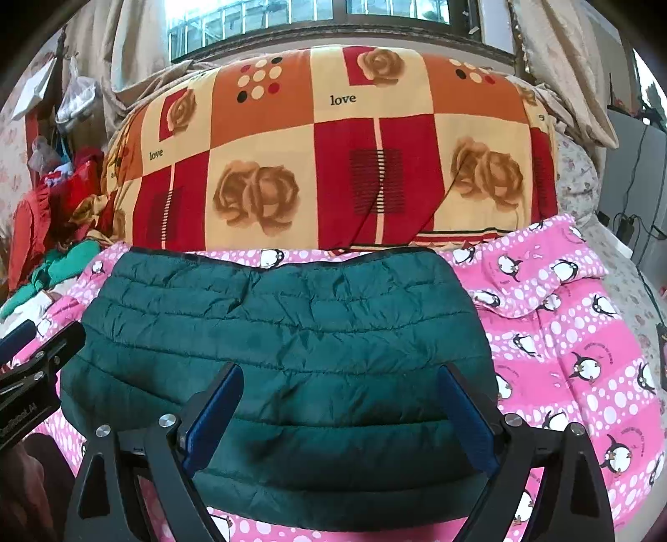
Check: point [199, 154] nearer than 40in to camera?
yes
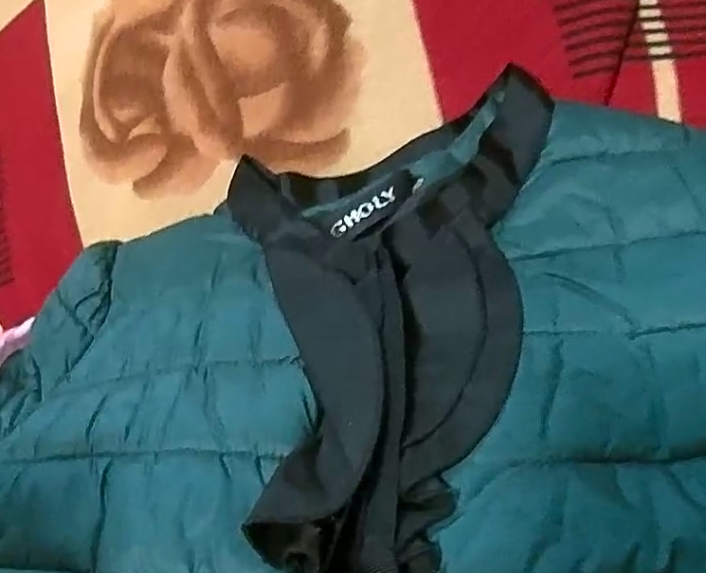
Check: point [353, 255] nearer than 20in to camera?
yes
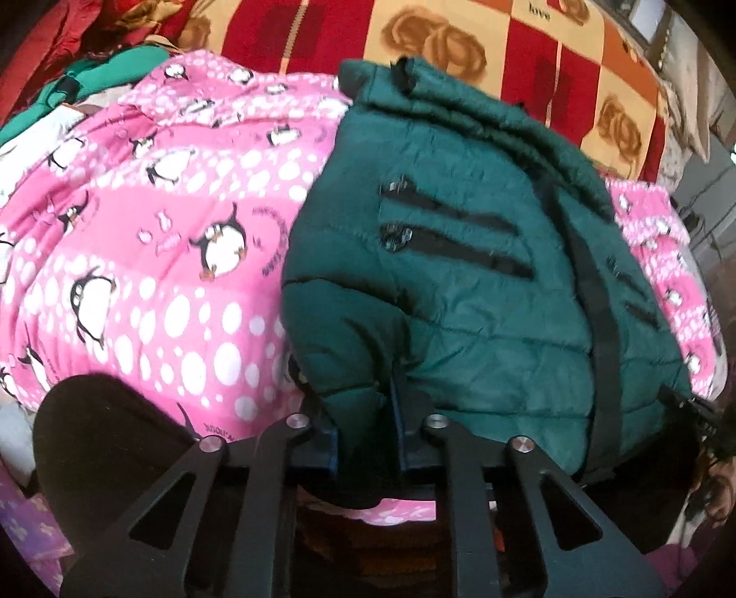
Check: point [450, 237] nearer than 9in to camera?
yes
